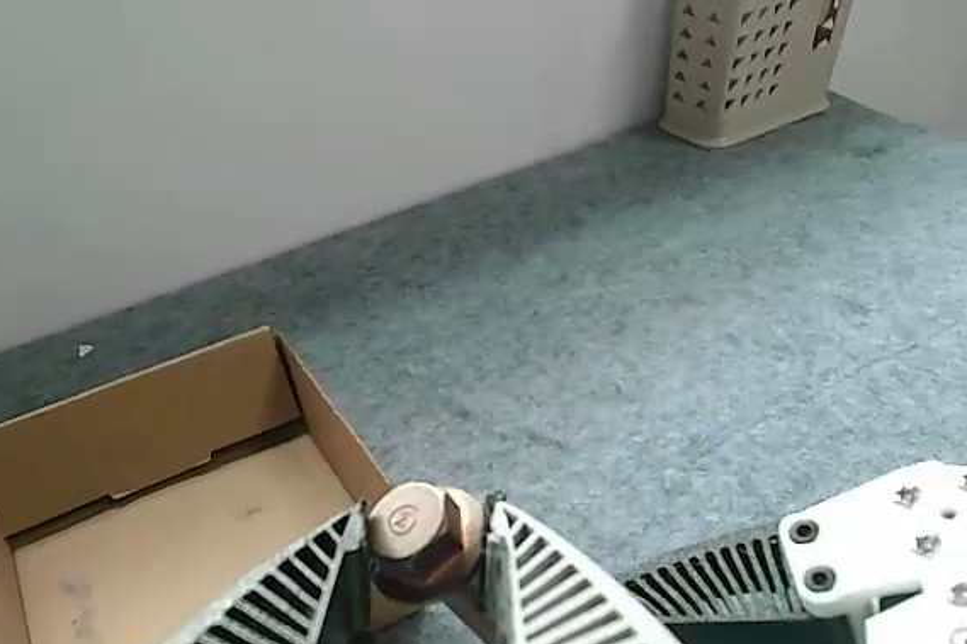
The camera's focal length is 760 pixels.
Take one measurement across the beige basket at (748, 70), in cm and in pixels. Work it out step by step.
True size: about 13.9 cm
Opposite edges: (668, 73), (831, 73)
Apparent size = 831 - 668 = 163 px
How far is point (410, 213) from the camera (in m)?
0.57
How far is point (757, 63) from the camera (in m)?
0.58
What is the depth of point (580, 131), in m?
0.62
